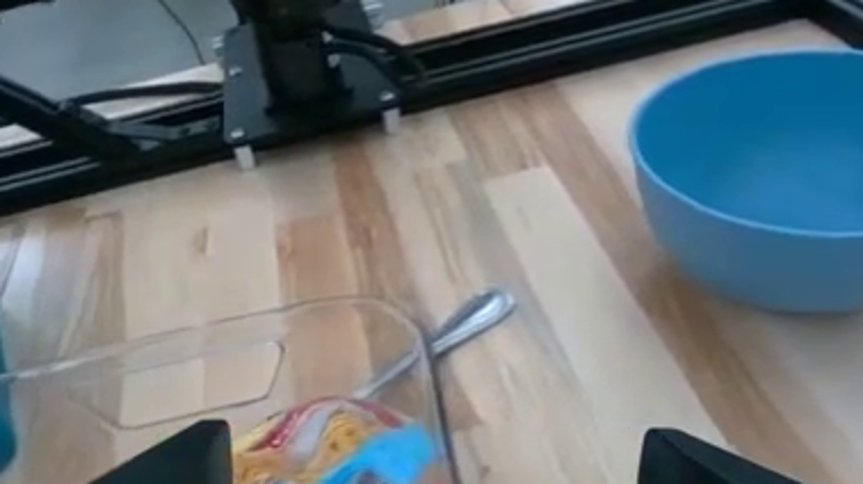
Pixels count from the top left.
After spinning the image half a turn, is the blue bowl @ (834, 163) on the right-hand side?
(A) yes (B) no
(B) no
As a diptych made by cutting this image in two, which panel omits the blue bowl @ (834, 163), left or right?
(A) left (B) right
(A) left
